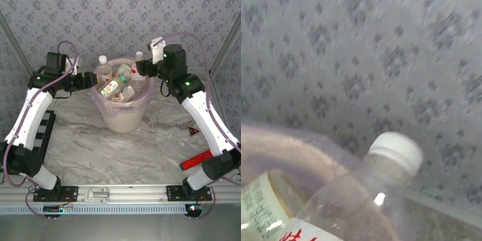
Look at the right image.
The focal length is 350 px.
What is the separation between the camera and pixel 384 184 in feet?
0.646

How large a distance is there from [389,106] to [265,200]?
0.337 m

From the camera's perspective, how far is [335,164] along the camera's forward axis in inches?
9.60

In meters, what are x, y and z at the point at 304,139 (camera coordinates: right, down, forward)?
(-0.042, 0.014, 0.255)

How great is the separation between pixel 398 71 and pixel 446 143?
5.38 inches

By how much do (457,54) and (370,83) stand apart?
5.49 inches

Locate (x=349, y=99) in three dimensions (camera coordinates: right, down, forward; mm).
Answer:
(-19, -33, 552)

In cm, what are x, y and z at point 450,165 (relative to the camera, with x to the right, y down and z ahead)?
(14.2, 7.1, 54.6)

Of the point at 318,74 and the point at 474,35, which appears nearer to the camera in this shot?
the point at 474,35

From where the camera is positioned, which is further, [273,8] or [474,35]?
[273,8]

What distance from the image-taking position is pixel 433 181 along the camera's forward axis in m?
0.584

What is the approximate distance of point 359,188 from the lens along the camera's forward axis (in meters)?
0.190

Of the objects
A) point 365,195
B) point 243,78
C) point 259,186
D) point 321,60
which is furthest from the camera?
point 243,78

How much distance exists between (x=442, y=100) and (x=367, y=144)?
17.3 centimetres

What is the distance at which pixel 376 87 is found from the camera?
0.515 m

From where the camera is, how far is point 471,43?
16.17 inches

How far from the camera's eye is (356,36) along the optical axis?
474 millimetres

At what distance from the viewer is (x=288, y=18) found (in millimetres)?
504

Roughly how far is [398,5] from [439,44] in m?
0.070

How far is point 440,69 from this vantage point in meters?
0.451

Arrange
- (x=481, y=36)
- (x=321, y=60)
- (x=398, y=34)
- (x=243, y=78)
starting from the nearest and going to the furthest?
(x=481, y=36) → (x=398, y=34) → (x=321, y=60) → (x=243, y=78)

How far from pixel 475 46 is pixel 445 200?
0.289 m
